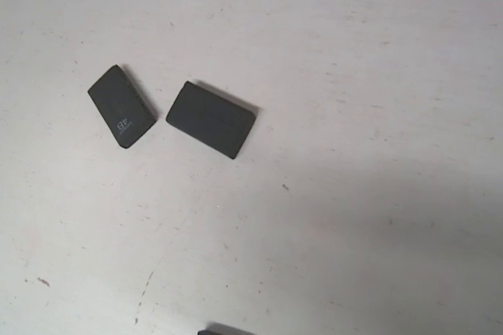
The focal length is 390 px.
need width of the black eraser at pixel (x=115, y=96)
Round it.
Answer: 1in
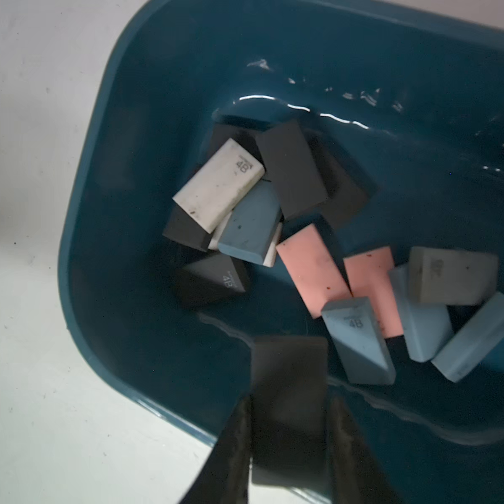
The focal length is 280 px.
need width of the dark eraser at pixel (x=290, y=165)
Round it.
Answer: 1in
